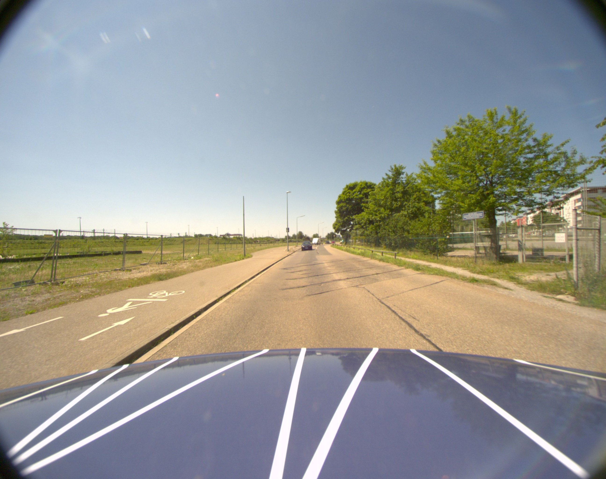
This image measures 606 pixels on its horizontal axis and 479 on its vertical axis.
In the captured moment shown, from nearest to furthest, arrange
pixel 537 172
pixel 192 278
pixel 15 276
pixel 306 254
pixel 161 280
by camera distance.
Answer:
pixel 161 280, pixel 192 278, pixel 15 276, pixel 537 172, pixel 306 254

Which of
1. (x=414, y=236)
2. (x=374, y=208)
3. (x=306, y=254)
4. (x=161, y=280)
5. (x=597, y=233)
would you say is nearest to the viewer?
(x=597, y=233)

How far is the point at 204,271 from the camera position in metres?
11.6

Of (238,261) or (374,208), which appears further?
(374,208)

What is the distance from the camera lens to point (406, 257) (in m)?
17.3

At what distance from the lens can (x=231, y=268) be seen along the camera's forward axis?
12.9 meters

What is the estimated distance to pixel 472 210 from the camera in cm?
1177

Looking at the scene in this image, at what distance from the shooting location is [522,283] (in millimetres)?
7385

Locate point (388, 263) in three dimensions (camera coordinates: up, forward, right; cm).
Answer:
(-135, 1348, 537)

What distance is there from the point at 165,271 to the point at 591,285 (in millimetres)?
16463

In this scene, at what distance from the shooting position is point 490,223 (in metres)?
13.4

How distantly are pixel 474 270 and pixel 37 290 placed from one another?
17.4 m

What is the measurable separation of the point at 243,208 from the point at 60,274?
11.4 m

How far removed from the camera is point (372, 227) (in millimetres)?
33125

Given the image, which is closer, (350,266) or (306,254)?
(350,266)

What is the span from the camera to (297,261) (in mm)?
16465

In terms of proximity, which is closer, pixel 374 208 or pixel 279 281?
pixel 279 281

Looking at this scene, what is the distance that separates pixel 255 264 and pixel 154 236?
21.9 ft

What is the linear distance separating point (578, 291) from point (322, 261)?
40.6 feet

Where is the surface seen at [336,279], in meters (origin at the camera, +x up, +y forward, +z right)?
(-1.56, 8.75, 1.31)

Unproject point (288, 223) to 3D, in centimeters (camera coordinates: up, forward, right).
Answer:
(267, 3109, -230)

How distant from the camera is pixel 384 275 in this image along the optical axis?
374 inches

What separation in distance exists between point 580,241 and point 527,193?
26.1 feet
